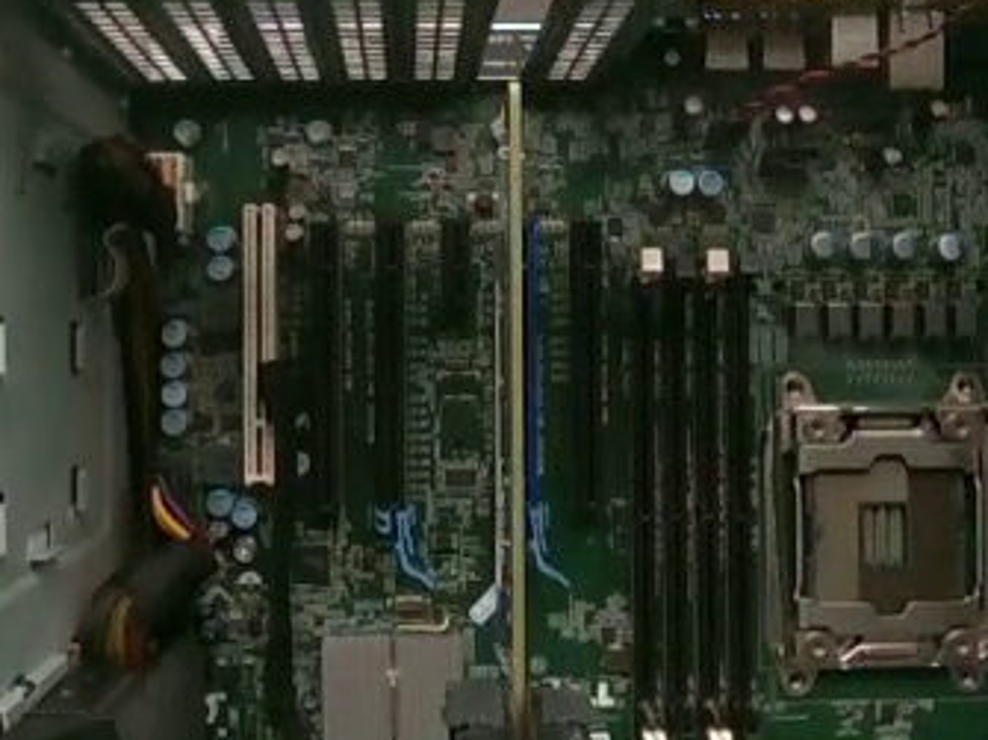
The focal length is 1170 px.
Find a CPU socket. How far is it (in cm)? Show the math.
Location: (889, 540)
Opposite edges: (887, 405), (887, 667)
Apparent size = 667 - 405 = 262 px
Real size ≈ 8.3 cm
Distance from the camera = focal length · real size / apparent size = 1170 · 8.3 / 262 = 37.1 cm
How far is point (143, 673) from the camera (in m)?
0.291
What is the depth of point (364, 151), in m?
0.370
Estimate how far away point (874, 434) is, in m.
0.368
